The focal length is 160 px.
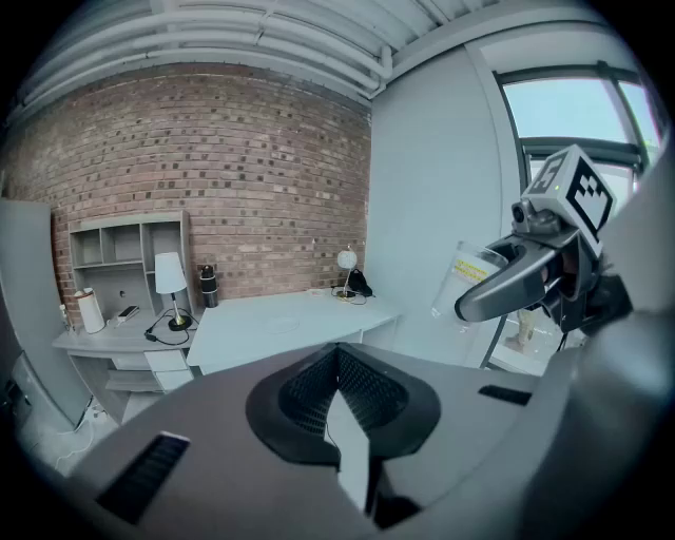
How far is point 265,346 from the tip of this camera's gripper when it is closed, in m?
0.616

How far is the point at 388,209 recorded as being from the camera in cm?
120.4

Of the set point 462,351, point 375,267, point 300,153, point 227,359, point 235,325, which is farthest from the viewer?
point 375,267

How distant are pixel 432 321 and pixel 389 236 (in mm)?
703

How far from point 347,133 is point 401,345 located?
1.822 metres

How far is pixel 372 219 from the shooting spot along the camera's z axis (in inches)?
53.80

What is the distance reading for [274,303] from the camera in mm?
982

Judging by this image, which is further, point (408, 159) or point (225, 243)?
point (408, 159)

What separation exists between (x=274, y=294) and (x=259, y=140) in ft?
3.547

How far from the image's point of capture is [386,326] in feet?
3.607

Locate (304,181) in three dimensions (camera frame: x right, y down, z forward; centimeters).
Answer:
(-23.2, -62.5, 105.3)

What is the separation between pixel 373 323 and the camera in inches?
32.91

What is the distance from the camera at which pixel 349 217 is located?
1.317 m

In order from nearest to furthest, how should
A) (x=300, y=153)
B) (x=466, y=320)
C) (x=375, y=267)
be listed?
(x=466, y=320) → (x=300, y=153) → (x=375, y=267)

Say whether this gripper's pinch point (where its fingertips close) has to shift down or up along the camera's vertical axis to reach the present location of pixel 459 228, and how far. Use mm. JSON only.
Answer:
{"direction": "up", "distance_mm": 285}

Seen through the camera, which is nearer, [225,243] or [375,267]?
[225,243]

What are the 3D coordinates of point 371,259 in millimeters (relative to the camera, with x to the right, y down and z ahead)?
(316, -75, 1400)

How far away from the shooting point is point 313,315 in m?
0.875

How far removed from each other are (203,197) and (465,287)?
119.4 cm

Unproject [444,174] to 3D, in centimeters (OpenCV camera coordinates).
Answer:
(67.5, -58.7, 79.5)

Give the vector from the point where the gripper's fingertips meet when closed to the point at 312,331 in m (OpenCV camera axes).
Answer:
(-0.121, 0.250, 0.613)

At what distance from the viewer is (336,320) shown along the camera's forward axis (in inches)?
33.28

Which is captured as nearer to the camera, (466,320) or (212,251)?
(466,320)

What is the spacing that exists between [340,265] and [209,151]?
112.7 centimetres

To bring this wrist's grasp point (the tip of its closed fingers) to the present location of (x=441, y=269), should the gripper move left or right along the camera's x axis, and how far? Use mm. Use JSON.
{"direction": "right", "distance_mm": 641}

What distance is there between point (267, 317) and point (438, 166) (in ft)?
4.545

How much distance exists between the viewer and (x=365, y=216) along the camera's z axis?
55.13 inches
